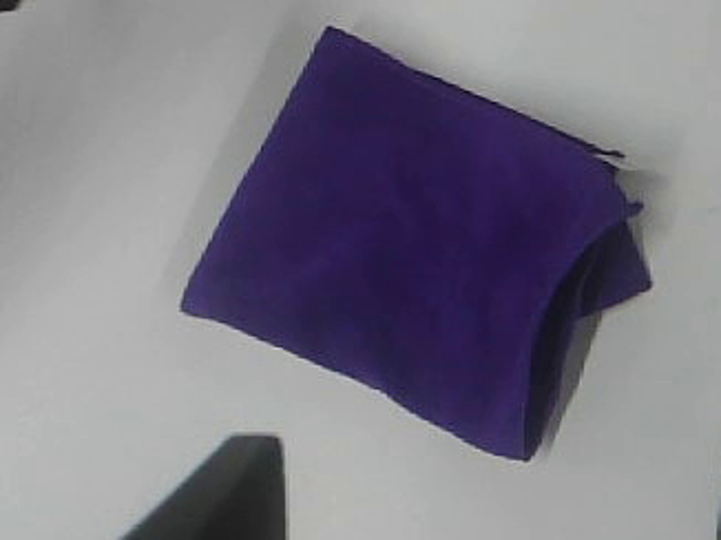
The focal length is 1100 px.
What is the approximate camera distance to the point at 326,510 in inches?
18.77

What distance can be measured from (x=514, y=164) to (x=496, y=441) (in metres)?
0.12

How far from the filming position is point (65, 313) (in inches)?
20.52

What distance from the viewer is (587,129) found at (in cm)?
48.0

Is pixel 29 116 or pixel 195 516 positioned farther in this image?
pixel 29 116

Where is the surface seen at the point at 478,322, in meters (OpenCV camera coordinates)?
(0.049, 0.022, 0.462)

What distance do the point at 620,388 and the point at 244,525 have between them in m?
0.37

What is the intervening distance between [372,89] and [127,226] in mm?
131

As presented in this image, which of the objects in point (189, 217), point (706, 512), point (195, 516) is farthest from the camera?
point (189, 217)

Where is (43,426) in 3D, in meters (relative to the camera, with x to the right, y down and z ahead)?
(-0.138, 0.068, 0.514)

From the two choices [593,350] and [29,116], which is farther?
[29,116]

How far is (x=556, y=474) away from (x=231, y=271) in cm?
16.4

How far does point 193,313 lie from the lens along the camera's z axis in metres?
0.50

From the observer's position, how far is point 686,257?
45.9cm

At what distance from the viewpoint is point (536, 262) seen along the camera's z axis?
0.46 meters

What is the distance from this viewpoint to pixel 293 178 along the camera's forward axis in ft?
1.61

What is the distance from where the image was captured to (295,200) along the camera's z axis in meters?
0.49

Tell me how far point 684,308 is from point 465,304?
0.304 ft

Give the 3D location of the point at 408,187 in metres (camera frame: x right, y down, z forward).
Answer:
(0.020, -0.036, 0.476)

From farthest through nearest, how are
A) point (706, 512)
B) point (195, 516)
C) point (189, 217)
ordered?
point (189, 217) > point (706, 512) > point (195, 516)

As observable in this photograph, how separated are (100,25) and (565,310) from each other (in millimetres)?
263

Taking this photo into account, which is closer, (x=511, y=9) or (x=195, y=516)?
(x=195, y=516)

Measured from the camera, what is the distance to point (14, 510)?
20.07 inches
